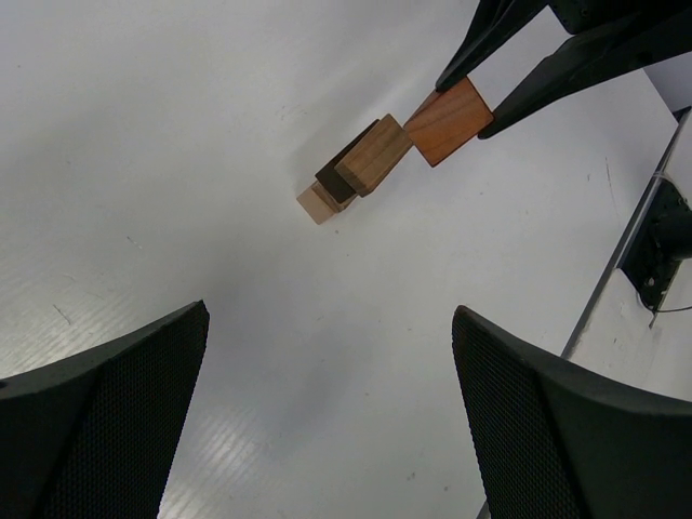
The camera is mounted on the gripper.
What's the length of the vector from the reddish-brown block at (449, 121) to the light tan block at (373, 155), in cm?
Estimated: 7.8 centimetres.
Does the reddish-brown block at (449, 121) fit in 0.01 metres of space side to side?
No
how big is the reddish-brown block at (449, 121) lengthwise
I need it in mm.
It comes to about 41 millimetres.
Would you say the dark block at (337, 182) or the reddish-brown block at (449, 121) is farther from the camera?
That's the dark block.
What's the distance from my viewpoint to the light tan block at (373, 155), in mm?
It's about 296 millimetres away.
